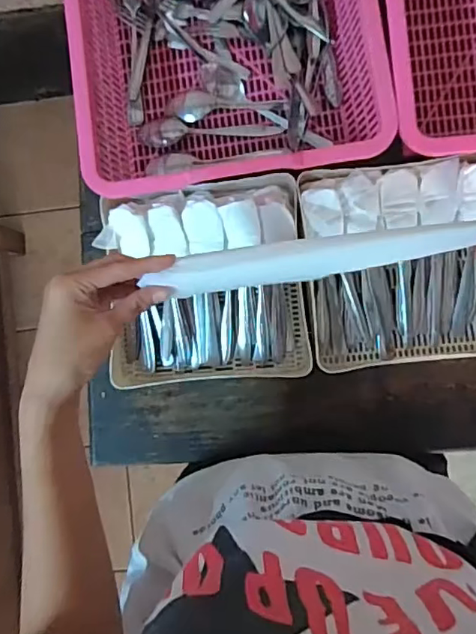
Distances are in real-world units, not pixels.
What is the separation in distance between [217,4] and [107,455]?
1.783 feet

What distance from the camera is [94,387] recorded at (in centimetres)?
63.3

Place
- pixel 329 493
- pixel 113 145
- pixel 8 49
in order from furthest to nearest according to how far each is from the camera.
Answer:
pixel 8 49 → pixel 113 145 → pixel 329 493

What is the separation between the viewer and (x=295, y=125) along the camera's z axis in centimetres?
61.5

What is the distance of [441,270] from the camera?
1.963 ft

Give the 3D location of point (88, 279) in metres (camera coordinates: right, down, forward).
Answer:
(-0.102, -0.027, 0.361)

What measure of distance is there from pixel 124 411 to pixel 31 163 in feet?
3.59

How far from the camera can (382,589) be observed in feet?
0.97

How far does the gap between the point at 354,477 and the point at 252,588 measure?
0.651ft

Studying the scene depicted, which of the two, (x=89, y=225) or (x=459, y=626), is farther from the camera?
(x=89, y=225)

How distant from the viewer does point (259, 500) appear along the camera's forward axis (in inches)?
17.09

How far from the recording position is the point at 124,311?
0.37 m

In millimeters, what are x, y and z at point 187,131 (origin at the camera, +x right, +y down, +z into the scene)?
(-61, -221, 623)

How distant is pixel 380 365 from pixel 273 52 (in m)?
0.37

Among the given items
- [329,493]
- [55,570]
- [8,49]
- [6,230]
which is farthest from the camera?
[8,49]

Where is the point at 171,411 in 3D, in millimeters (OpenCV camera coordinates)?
(-79, 108, 632)

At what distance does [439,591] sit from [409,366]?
13.83 inches

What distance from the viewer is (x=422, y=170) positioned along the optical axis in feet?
1.87

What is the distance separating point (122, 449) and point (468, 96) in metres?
0.57

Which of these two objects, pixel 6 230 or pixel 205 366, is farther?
pixel 6 230

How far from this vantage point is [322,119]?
0.62 meters

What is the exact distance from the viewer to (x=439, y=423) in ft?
2.02

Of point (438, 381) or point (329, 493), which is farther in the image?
point (438, 381)
